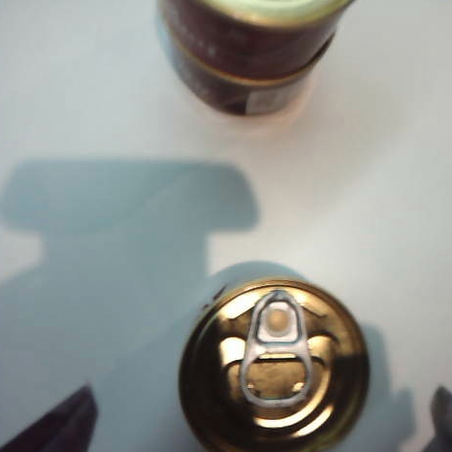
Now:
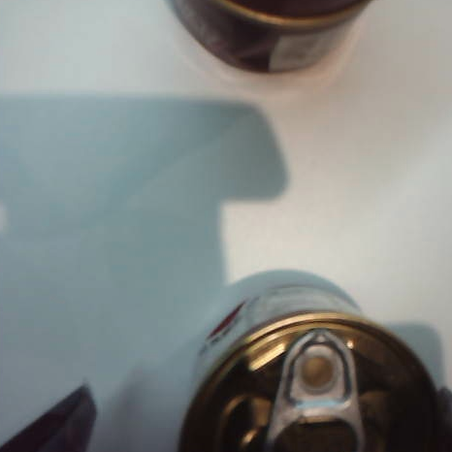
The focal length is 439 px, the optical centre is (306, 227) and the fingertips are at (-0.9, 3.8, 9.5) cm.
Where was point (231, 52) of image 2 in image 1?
[218, 101]
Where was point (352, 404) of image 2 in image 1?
[303, 344]
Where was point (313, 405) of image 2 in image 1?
[275, 344]
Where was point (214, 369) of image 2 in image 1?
[204, 317]
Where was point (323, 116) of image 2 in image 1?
[288, 148]
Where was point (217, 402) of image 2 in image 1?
[206, 342]
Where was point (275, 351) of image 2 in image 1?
[247, 306]
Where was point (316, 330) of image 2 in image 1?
[276, 291]
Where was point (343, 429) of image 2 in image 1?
[297, 362]
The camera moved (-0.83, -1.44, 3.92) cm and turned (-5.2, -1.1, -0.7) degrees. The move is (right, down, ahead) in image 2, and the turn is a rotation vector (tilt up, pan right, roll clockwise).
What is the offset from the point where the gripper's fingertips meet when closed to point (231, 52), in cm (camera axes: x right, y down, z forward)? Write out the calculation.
In image 1: (218, 101)
Lens distortion: small
Without the rotation = (218, 101) rotated by (5.2, 1.1, 0.7) degrees = (226, 56)
Shift in x = 226 - 231 = -5 px, too small to triangulate
Estimated depth ≈ 10.9 cm
Right of the camera = (x - centre x) * depth / focal length = (231 - 306) * 10.9 / 439 = -1.9 cm
Down from the camera = (y - centre y) * depth / focal length = (52 - 227) * 10.9 / 439 = -4.3 cm
From the fingertips = (right, down, depth) - fingertips = (-1.9, -4.3, 10.9) - (-0.9, 3.8, 9.5) = (-1.0, -8.1, 1.4) cm
If I closed now, would that point be between the fingertips? no
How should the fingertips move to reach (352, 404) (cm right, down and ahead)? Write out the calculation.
In image 1: (303, 344)
Lens distortion: small
Without the rotation = (303, 344) rotated by (5.2, 1.1, 0.7) degrees = (310, 302)
Shift in y = 302 - 404 = -102 px
Pixels from centre = 302 - 227 = 75 px
Depth = (focal length * move down - pixels from centre * move ahead) / shift = (439 * (-1.44) - 75 * 3.92) / (-102) = (-632.16 - 294) / (-102) = -926.16 / (-102) = 9.1 cm
Right of the camera = (x - centre x) * depth / focal length = (352 - 306) * 9.1 / 439 = 1.0 cm
Down from the camera = (y - centre y) * depth / focal length = (404 - 227) * 9.1 / 439 = 3.7 cm
From the fingertips = (right, down, depth) - fingertips = (1.0, 3.7, 9.1) - (-0.9, 3.8, 9.5) = (1.9, -0.1, -0.4) cm
If I closed now, would that point be between the fingertips? yes
